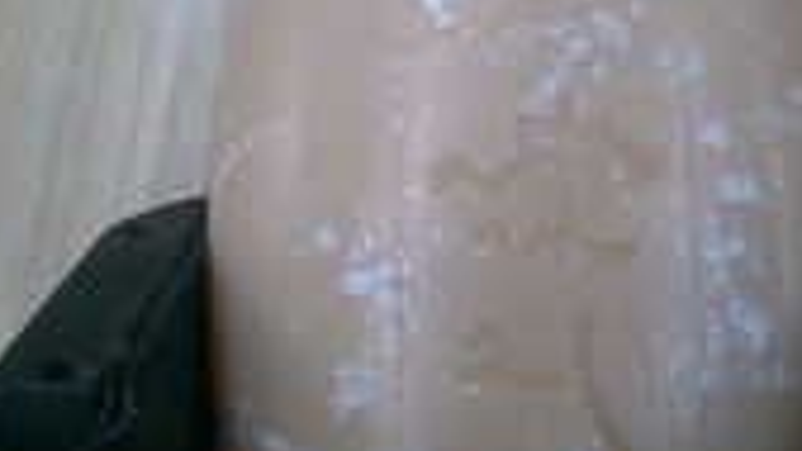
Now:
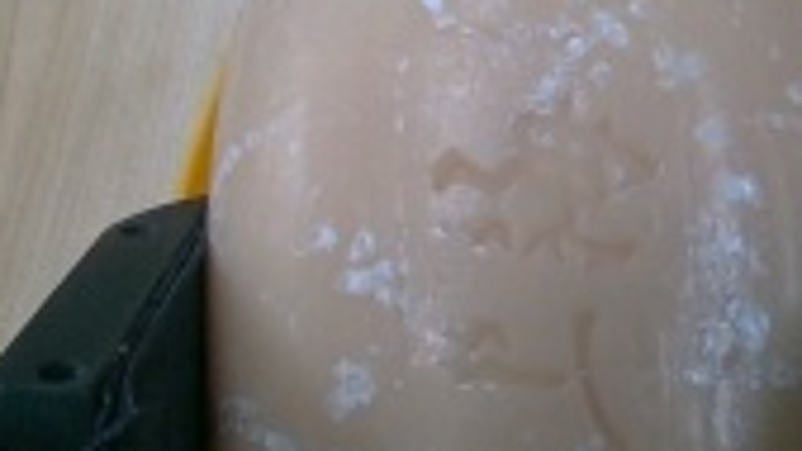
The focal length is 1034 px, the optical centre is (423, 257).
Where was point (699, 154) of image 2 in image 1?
moved
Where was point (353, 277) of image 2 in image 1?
moved
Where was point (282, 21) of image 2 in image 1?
moved
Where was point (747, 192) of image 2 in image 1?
moved
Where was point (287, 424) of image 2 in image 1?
moved
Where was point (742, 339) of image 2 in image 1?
moved
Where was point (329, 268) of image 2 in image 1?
moved
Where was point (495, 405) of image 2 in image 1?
moved
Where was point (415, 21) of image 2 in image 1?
moved
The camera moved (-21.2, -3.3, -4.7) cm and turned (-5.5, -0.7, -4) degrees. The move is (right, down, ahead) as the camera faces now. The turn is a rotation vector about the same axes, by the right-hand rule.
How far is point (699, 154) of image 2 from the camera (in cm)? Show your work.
Match in image 1: it moved, so can't triangulate
Estimated depth ~ 7.1 cm
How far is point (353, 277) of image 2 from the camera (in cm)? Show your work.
Match in image 1: it moved, so can't triangulate
Estimated depth ~ 7.1 cm
